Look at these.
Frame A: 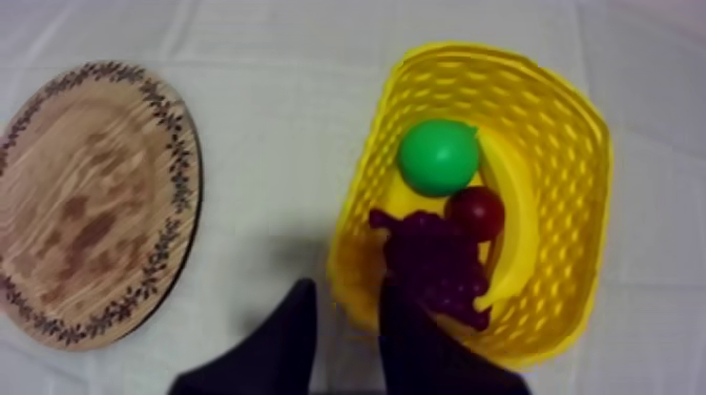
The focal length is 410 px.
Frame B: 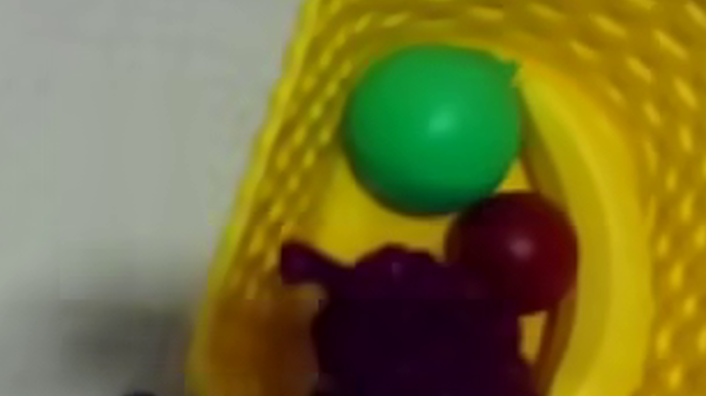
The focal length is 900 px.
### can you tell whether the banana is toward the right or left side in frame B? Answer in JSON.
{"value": "right"}

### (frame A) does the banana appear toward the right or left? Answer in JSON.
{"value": "right"}

